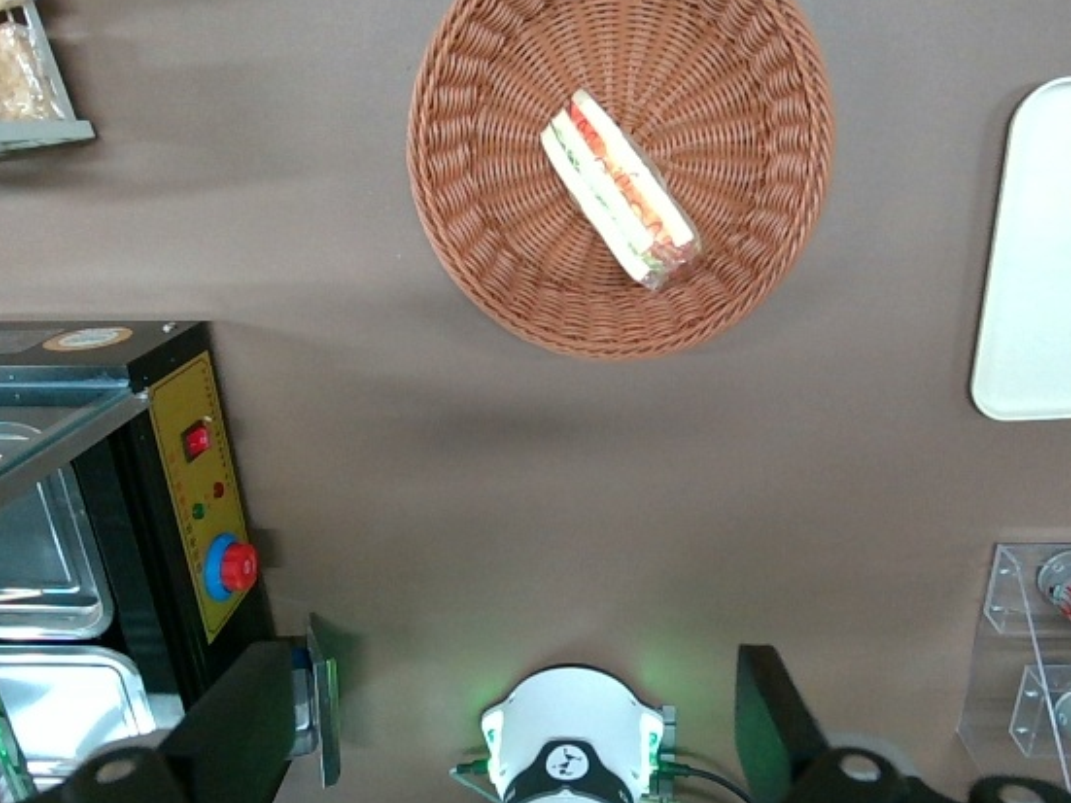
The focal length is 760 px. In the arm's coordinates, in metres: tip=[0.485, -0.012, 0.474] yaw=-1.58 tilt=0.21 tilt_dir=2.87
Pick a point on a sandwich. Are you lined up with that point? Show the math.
Sandwich: at (621, 191)
Going straight down, the gripper lands at: (588, 270)
Offset right in the image: about 0.024 m
Offset up in the image: about 0.067 m
Image right, in the arm's axes = (cos(yaw), sin(yaw)) = (cos(-1.58), sin(-1.58)) = (-0.009, -1.000)
Image up, in the arm's axes = (-sin(yaw), cos(yaw)) = (1.000, -0.009)
Move = offset right * image right + offset up * image up = 0.024 * (-0.009, -1.000) + 0.067 * (1.000, -0.009) = (0.067, -0.025) m
Target = tip + move = (0.485, -0.012) + (0.067, -0.025) = (0.552, -0.037) m
Distance to move = sqrt(0.067^2 + (-0.025)^2) = 0.072 m
Lined up (within 0.02 m)? 0.072 >= 0.02, so no
